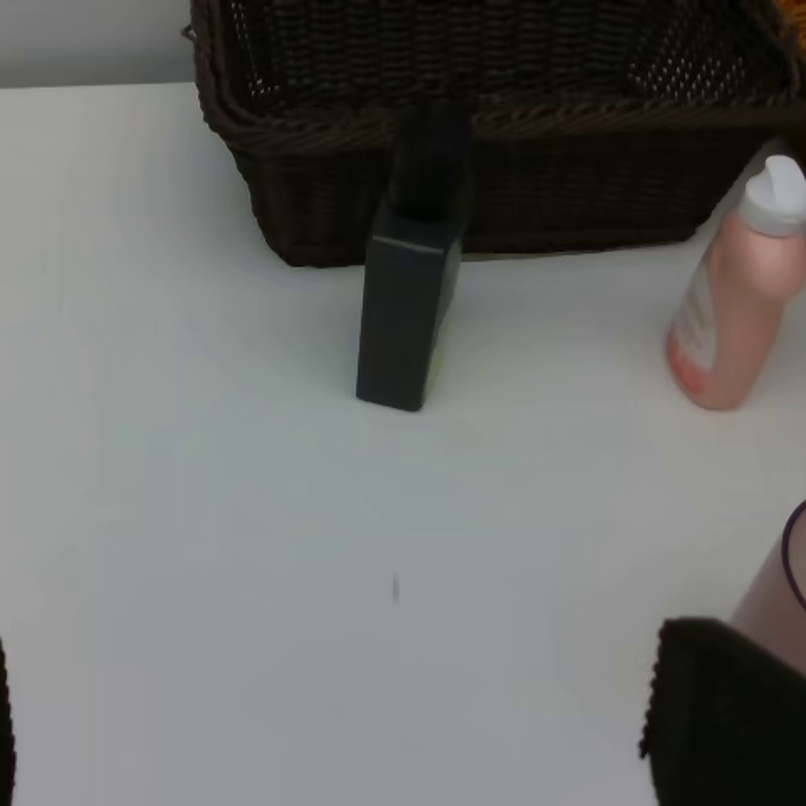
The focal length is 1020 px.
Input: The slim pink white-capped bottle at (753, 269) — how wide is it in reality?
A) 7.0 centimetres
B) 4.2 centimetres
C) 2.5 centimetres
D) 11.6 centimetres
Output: B
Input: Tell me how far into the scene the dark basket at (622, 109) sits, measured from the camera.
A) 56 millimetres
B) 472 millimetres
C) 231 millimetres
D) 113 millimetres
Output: B
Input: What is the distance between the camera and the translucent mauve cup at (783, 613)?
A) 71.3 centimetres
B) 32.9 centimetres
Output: B
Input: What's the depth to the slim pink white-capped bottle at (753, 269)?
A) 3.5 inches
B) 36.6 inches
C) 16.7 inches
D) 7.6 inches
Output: C
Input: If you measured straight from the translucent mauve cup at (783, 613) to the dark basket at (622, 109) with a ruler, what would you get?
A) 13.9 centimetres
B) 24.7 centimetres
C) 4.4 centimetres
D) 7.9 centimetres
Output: B
